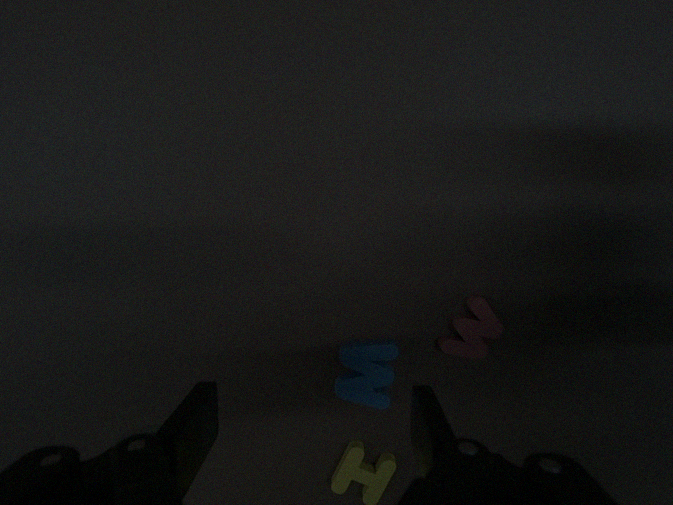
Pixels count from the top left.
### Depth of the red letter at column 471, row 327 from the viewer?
0.219 m.

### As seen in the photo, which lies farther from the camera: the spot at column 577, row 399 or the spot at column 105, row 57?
The spot at column 577, row 399.

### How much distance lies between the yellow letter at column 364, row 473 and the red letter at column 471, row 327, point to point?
0.103 m.

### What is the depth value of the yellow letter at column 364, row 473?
0.231 m.

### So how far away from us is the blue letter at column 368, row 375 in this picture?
0.222 m.

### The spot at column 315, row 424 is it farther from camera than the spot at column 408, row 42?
Yes.

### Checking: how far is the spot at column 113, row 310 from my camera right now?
0.218 m.

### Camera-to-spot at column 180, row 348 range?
0.223 m.

